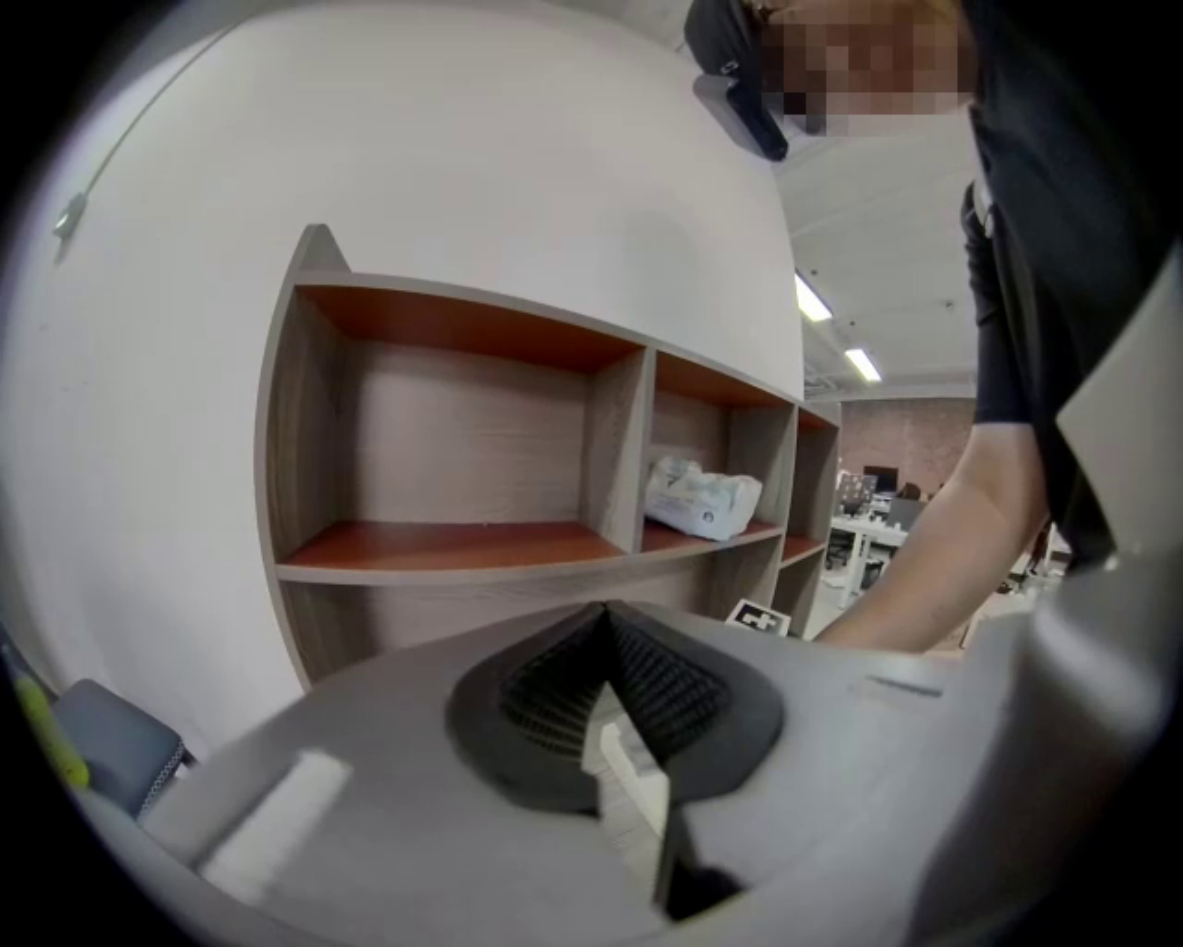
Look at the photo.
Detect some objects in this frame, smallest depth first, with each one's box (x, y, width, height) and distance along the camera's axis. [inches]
- wooden shelf unit: [255, 226, 582, 460]; 11.2 in
- white tissue pack: [645, 457, 117, 83]; 14.2 in

